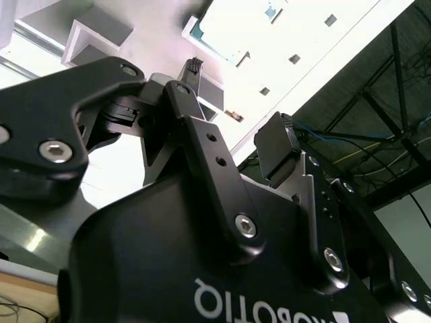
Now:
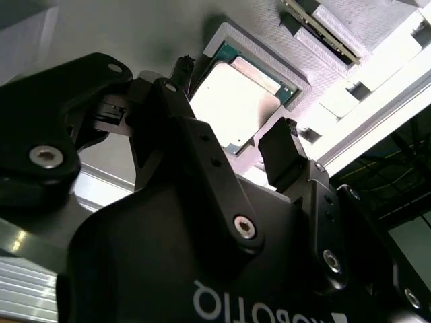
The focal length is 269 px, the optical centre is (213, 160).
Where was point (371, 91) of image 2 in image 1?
[338, 18]
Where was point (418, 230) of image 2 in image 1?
[407, 209]
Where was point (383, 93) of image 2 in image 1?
[347, 20]
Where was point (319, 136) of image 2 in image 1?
[301, 58]
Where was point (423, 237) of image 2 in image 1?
[412, 215]
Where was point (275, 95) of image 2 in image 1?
[266, 13]
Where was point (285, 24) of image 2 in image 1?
out of view
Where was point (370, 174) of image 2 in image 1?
[364, 158]
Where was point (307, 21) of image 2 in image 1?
out of view
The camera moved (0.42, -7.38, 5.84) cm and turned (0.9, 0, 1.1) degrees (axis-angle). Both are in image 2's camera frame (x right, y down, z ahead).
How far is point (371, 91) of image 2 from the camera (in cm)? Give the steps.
In image 1: (338, 18)
Lens distortion: small
Without the rotation = (338, 18) rotated by (-0.9, 0, -1.1) degrees = (334, 21)
Disparity in y = 21 - 91 = -70 px
Pixels from centre = 21 - 160 = -139 px
Depth = (focal length * move down - pixels from centre * move ahead) / disparity = (269 * (-7.38) - (-139) * 5.84) / (-70) = (-1985.22 - (-811.76)) / (-70) = -1173.46 / (-70) = 16.8 cm
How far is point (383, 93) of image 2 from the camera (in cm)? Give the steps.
In image 1: (347, 20)
Lens distortion: small
Without the rotation = (347, 20) rotated by (-0.9, 0, -1.1) degrees = (343, 23)
Disparity in y = 23 - 93 = -70 px
Pixels from centre = 23 - 160 = -137 px
Depth = (focal length * move down - pixels from centre * move ahead) / disparity = (269 * (-7.38) - (-137) * 5.84) / (-70) = (-1985.22 - (-800.08)) / (-70) = -1185.14 / (-70) = 16.9 cm
